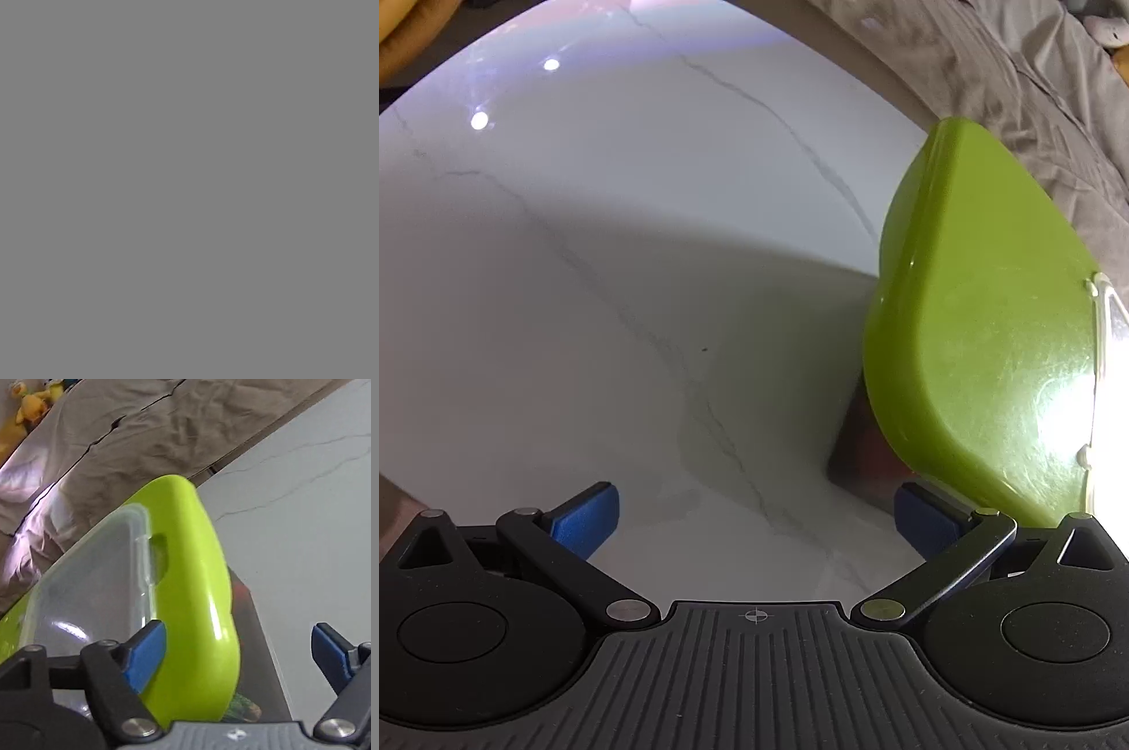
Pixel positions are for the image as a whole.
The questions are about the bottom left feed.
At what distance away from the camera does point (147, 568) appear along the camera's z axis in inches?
8.43

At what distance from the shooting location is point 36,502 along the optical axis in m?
1.558

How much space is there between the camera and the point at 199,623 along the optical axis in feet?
0.537

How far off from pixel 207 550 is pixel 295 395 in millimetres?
846

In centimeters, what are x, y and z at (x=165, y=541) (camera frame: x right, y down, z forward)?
(-1.3, -1.5, 22.4)

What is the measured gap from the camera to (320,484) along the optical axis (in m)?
0.394

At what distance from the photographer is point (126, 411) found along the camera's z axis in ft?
4.612

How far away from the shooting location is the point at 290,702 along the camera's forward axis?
0.256 meters

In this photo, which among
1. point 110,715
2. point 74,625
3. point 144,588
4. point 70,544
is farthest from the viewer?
point 70,544

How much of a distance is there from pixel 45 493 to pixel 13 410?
54.3 centimetres

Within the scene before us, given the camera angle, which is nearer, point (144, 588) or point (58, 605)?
point (144, 588)

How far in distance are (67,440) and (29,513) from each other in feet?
1.320

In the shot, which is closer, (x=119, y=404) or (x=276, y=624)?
(x=276, y=624)

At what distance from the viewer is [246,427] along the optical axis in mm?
907

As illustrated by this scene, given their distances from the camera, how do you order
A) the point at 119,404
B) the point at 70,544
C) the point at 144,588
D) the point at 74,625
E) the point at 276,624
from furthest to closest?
1. the point at 119,404
2. the point at 70,544
3. the point at 276,624
4. the point at 74,625
5. the point at 144,588

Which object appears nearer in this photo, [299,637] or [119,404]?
[299,637]

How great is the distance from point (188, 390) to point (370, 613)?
986 mm

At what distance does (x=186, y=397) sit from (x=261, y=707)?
3.186 ft

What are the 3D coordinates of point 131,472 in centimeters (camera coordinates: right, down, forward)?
(-16.6, -27.3, 98.0)

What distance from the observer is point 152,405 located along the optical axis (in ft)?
4.069

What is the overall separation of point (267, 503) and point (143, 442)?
66.5cm

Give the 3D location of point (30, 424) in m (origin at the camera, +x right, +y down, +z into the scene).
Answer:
(-0.818, -0.690, 1.496)

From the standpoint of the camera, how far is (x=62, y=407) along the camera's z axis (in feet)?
4.606
